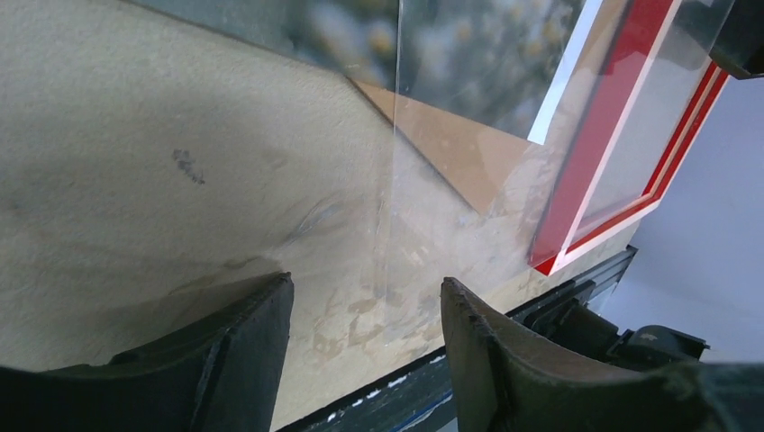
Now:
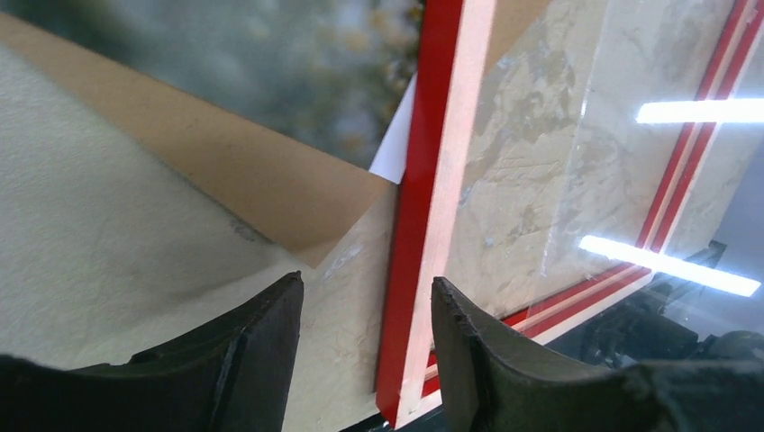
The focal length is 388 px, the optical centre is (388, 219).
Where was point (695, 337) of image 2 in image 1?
[616, 330]
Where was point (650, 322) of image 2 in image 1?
[579, 313]
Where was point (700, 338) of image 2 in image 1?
[619, 332]
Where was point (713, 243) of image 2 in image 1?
[627, 246]
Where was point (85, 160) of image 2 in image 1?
out of view
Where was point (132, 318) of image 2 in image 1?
[6, 277]
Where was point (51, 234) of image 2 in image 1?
out of view
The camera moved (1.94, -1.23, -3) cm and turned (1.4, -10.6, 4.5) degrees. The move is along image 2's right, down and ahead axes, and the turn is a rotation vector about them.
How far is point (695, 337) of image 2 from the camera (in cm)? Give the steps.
Same point in image 1: (616, 330)
Lens distortion: small
Corrected for the turn = (616, 330) rotated by (-1.4, 10.6, -4.5) degrees = (738, 333)
Shift in x = 738 - 695 = 43 px
Pixels from centre = 738 - 388 = 350 px
Depth = (focal length * move right - pixels from centre * move ahead) / shift = (388 * 1.94 - 350 * (-3)) / 43 = (752.72 - (-1050)) / 43 = 1802.72 / 43 = 41.9 cm
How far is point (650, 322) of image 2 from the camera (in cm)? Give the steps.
Same point in image 1: (579, 313)
Lens distortion: small
Corrected for the turn = (579, 313) rotated by (-1.4, 10.6, -4.5) degrees = (688, 315)
Shift in x = 688 - 650 = 38 px
Pixels from centre = 688 - 388 = 300 px
Depth = (focal length * move right - pixels from centre * move ahead) / shift = (388 * 1.94 - 300 * (-3)) / 38 = (752.72 - (-900)) / 38 = 1652.72 / 38 = 43.5 cm
